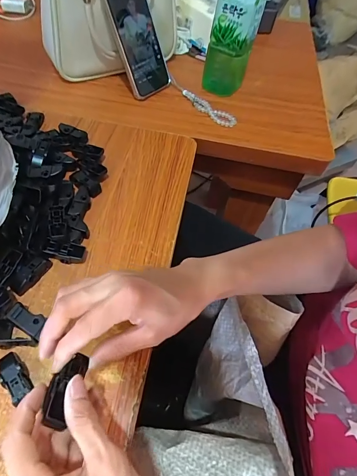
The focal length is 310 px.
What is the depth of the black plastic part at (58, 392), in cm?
22.4
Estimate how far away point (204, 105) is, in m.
0.522
